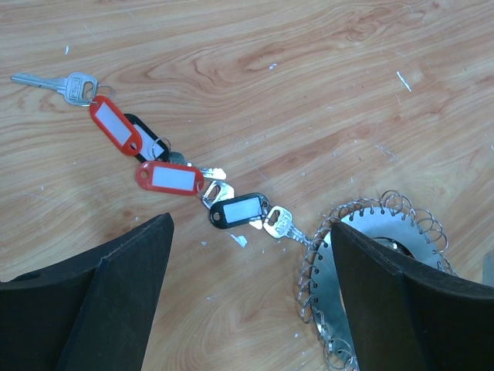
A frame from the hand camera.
Range to the red-tagged key at (106, 116) in centimeters?

21.2

How long is the red-tagged key at (106, 116) from one end to the other in centimeters?

4.9

From this vantage point, how far off is the bare key at (71, 86) in centimeters?

21.5

